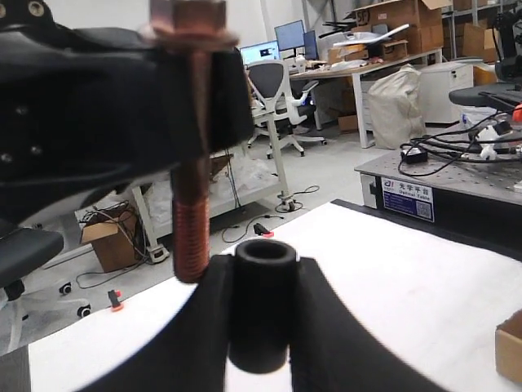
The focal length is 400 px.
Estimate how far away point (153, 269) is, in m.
2.456
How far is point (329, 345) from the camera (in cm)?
7.9
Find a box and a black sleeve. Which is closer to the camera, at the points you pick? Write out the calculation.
Box: at (510, 347), depth: about 37.0 cm
Black sleeve: at (263, 301), depth: about 10.6 cm
Depths: 10.6 < 37.0
Closer: black sleeve
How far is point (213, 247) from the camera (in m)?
2.648
